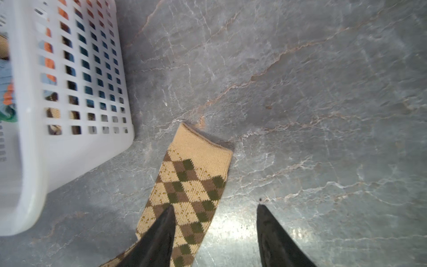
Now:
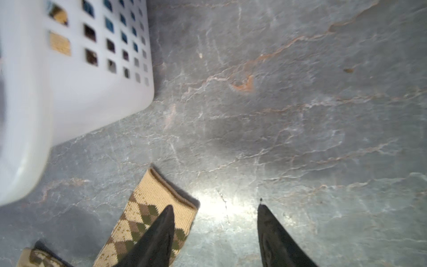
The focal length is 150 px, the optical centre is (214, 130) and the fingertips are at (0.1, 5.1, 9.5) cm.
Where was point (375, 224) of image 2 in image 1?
[311, 228]
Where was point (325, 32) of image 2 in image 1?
[248, 81]
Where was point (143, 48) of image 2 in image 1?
[121, 106]
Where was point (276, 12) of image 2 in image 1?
[214, 70]
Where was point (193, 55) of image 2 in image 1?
[160, 104]
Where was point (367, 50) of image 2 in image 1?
[278, 92]
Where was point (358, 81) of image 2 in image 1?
[276, 114]
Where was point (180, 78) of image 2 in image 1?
[153, 122]
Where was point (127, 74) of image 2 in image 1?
[105, 131]
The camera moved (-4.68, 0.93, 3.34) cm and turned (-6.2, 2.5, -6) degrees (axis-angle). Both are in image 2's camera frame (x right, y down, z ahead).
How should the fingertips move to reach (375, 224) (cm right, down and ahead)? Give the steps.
Same point in image 1: (311, 228)
Lens distortion: small
Corrected for the turn = (311, 228) rotated by (6.2, -2.5, 6) degrees = (287, 213)
Disparity in x = 287 - 375 = -88 px
Pixels from centre = 287 - 214 = 73 px
Depth = (focal length × move right - pixels from centre × move ahead) / disparity = (150 × (-4.68) - 73 × 3.34) / (-88) = (-702 - 243.82) / (-88) = -945.82 / (-88) = 10.7 cm
Right of the camera ≈ 11.6 cm
Down from the camera ≈ 6.3 cm
From the fingertips = (right, down, depth) - fingertips = (11.6, 6.3, 10.7) - (0.1, 5.1, 9.5) = (11.5, 1.2, 1.2) cm
Would the fingertips close on that exact spot? no
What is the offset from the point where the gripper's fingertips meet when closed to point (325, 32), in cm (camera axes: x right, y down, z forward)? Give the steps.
Same point in image 1: (248, 81)
Lens distortion: small
Corrected for the turn = (248, 81) rotated by (6.2, -2.5, 6) degrees = (248, 67)
Disparity in x = 248 - 325 = -77 px
Pixels from centre = 248 - 214 = 34 px
Depth = (focal length × move right - pixels from centre × move ahead) / disparity = (150 × (-4.68) - 34 × 3.34) / (-77) = (-702 - 113.56) / (-77) = -815.56 / (-77) = 10.6 cm
Right of the camera ≈ 7.9 cm
Down from the camera ≈ -6.4 cm
From the fingertips = (right, down, depth) - fingertips = (7.9, -6.4, 10.6) - (0.1, 5.1, 9.5) = (7.8, -11.5, 1.1) cm
Would the fingertips close on that exact spot? no
